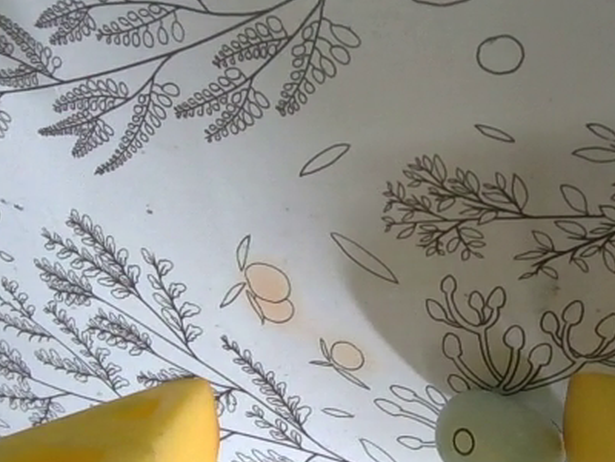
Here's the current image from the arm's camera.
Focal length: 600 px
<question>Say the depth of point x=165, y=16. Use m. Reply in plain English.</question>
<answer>Estimated at 0.098 metres.</answer>
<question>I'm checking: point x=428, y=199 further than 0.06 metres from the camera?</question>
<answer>Yes.</answer>
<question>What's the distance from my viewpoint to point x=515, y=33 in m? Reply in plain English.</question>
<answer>The camera is 0.075 metres from point x=515, y=33.</answer>
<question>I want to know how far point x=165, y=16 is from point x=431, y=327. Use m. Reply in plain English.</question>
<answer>They're about 0.068 metres apart.</answer>
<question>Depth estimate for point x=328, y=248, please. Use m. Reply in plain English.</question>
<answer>The depth is 0.106 metres.</answer>
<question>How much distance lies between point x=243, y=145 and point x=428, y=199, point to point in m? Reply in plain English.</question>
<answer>Looks like 0.033 metres.</answer>
